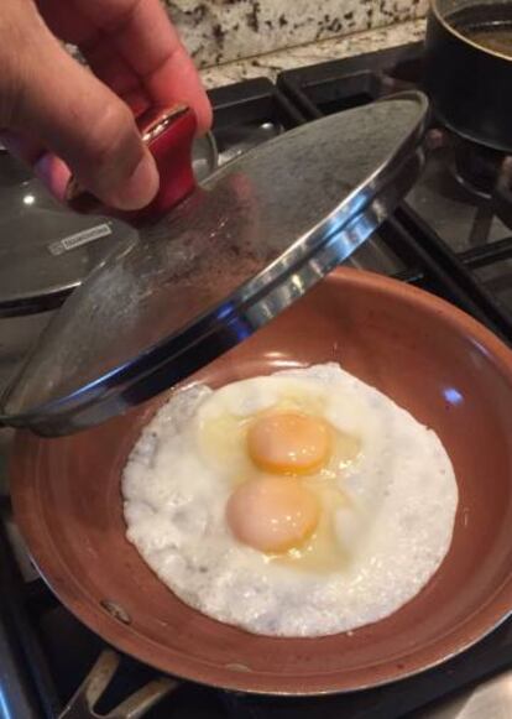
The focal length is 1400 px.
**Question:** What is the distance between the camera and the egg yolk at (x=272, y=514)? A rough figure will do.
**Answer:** Depth: 23 inches.

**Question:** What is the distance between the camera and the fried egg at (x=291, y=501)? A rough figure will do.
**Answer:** Depth: 24 inches.

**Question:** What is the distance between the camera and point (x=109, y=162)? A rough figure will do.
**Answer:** Depth: 20 inches.

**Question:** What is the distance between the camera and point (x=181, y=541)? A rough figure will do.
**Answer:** Depth: 24 inches.

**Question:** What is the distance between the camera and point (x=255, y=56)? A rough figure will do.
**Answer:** Depth: 35 inches.

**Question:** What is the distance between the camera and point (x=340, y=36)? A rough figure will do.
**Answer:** Depth: 36 inches.

